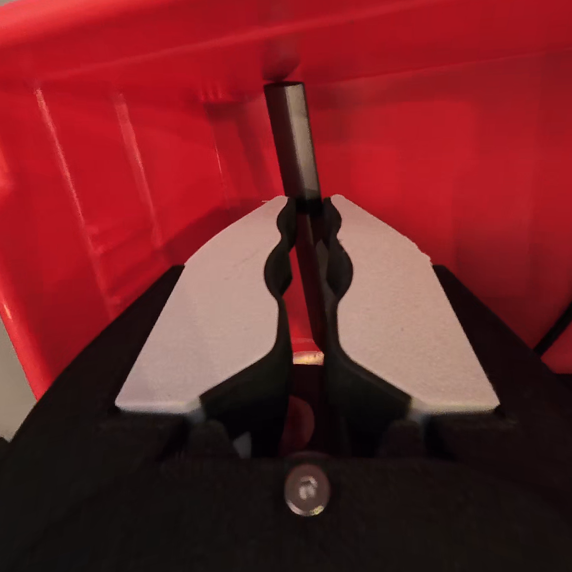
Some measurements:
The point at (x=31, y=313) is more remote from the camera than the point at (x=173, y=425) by 0.039m.
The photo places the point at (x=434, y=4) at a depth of 0.068m.
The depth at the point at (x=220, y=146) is 0.164m.
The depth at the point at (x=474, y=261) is 0.158m.
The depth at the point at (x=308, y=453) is 0.154m.
